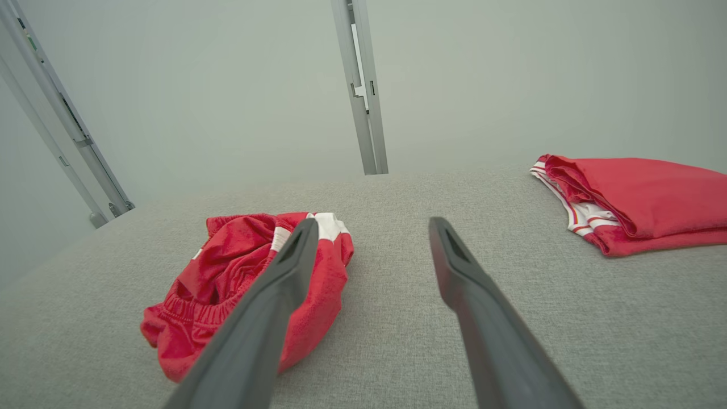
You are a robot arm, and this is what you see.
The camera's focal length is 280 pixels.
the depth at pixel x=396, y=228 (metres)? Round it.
0.34

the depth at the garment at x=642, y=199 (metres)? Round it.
0.27

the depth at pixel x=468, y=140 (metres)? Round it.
0.75

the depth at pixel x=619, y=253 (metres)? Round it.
0.24

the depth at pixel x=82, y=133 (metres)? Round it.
1.00

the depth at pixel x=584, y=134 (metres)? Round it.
0.69

